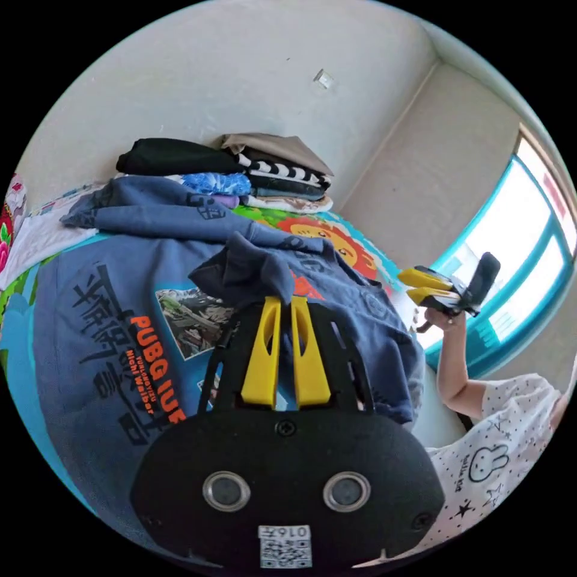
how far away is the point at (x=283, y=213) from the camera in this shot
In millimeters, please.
~742 millimeters.
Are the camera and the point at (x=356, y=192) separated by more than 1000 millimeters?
Yes.
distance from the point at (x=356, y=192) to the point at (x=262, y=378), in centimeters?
~230.1 centimeters.
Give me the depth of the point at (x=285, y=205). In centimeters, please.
~73.5 centimeters.
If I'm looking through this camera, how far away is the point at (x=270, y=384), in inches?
~2.6 inches.
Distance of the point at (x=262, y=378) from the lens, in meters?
~0.067 meters.
